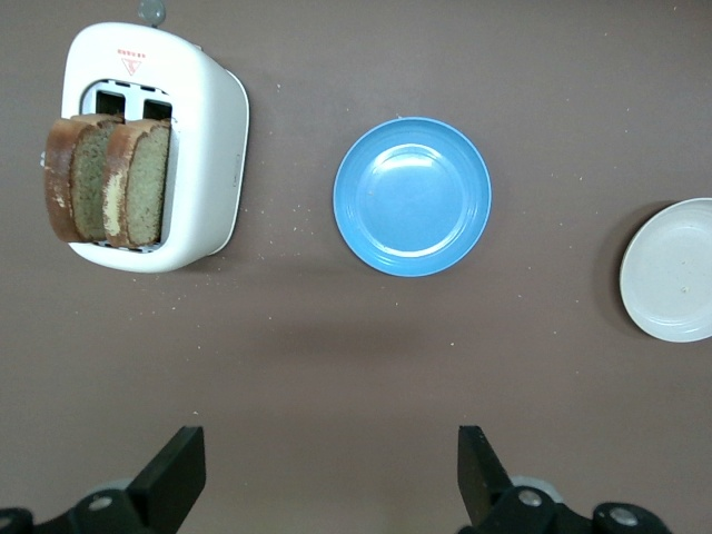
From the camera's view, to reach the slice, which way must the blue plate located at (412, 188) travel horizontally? left
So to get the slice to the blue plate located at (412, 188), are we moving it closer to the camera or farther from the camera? farther
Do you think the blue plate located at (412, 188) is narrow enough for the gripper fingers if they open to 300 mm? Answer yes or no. yes
